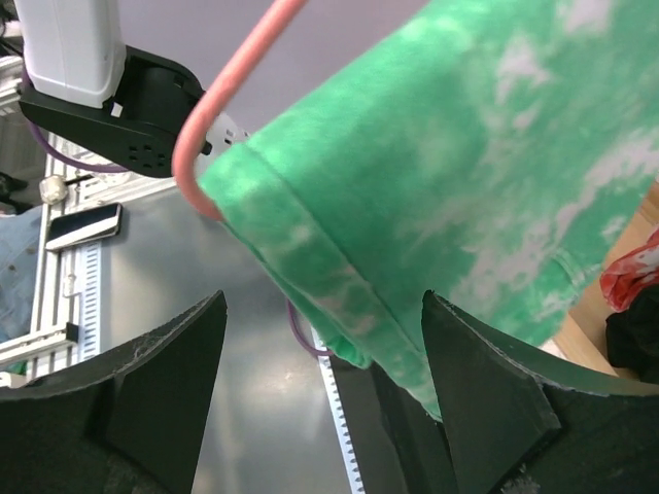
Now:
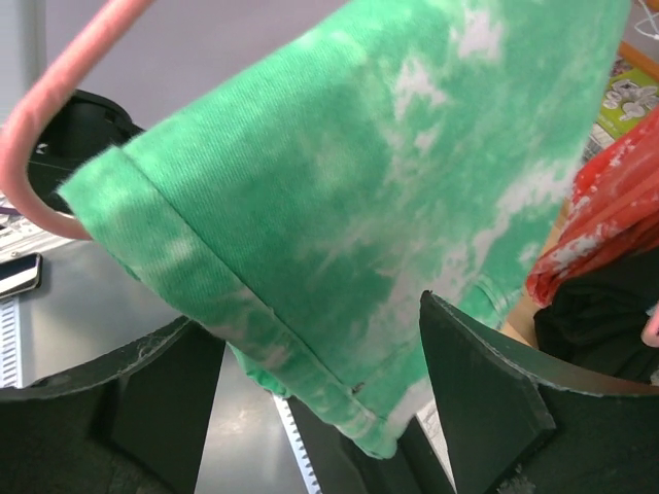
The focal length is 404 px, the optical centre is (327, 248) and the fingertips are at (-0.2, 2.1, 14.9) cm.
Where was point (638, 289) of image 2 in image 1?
out of view
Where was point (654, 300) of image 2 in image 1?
out of view
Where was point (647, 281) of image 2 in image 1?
out of view
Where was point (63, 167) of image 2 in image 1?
[136, 130]
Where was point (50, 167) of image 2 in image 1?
[125, 130]
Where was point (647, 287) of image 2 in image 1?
out of view
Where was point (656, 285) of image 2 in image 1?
out of view
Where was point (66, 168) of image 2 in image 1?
[140, 131]
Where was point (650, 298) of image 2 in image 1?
out of view
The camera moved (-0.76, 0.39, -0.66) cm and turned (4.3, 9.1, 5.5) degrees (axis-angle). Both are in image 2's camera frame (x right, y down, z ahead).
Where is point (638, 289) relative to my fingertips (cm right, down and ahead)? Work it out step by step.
In image 1: out of view, so can't triangulate
Depth: about 28.6 cm
Right of the camera: about 22.4 cm
Down from the camera: about 3.0 cm
From the fingertips = (right, down, depth) - fingertips = (22.4, 3.0, 28.6) - (-0.2, 2.1, 14.9) = (22.6, 0.9, 13.7) cm
If I closed now, would that point be between the fingertips? no
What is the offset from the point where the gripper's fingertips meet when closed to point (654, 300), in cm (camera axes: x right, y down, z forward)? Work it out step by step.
In image 1: out of view, so can't triangulate
Depth: about 27.5 cm
Right of the camera: about 22.6 cm
Down from the camera: about 3.6 cm
From the fingertips = (right, down, depth) - fingertips = (22.6, 3.6, 27.5) - (-0.2, 2.1, 14.9) = (22.8, 1.5, 12.6) cm
If I closed now, would that point be between the fingertips? no
